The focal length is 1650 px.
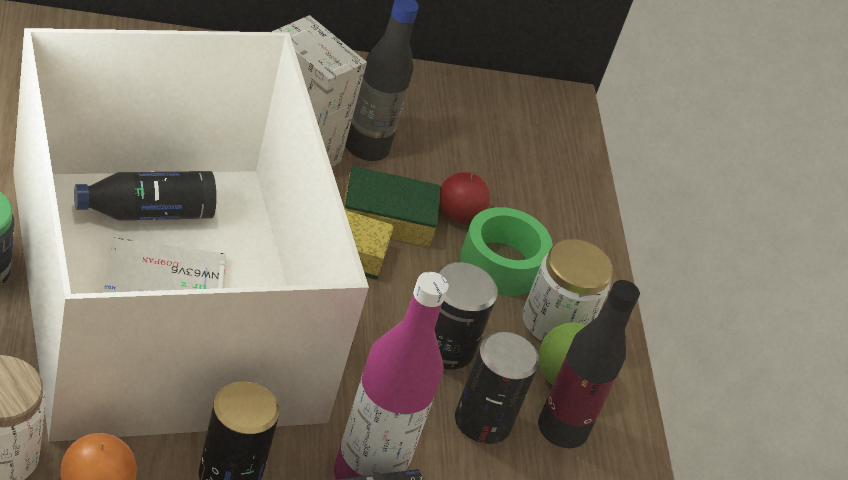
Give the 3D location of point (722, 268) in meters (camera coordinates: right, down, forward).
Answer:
(0.575, 0.055, 3.184)

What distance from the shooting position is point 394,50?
2.02m

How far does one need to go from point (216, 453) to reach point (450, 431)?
0.30 metres

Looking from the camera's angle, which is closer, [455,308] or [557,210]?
[455,308]

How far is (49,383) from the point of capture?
168.8 cm

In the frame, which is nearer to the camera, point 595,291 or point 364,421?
point 364,421

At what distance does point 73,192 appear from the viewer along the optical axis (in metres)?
1.96

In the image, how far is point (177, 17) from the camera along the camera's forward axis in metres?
2.23

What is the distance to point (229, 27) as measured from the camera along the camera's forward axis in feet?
7.37

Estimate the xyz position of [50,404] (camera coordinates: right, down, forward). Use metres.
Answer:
(-0.380, 0.168, 1.685)

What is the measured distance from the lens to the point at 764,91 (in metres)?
3.63

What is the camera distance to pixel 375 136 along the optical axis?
82.53 inches

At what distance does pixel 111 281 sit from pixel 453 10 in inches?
25.82

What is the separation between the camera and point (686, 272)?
315.2 centimetres

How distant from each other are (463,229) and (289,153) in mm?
279

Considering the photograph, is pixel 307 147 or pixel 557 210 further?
pixel 557 210

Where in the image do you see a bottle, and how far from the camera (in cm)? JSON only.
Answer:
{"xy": [589, 371], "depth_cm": 177.2}

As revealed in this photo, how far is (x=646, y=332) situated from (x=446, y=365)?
1184mm
